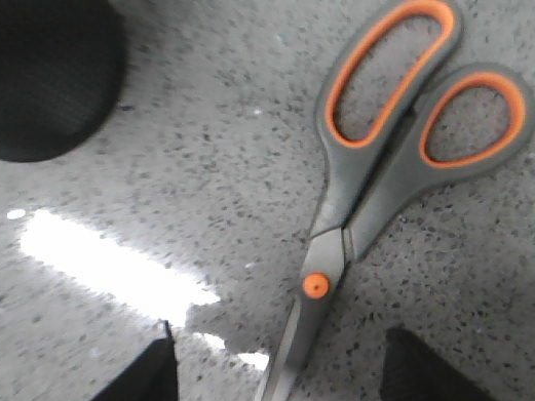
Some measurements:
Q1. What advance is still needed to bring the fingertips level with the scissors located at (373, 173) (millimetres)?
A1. 92 mm ahead.

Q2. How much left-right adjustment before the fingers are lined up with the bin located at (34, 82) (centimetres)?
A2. 8.2 cm left or so.

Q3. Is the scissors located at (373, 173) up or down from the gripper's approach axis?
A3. Move the gripper up.

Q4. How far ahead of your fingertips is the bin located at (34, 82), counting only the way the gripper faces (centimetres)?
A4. 7.7 cm ahead.

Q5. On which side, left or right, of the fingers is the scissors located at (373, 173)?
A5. Right, as far as I can tell.

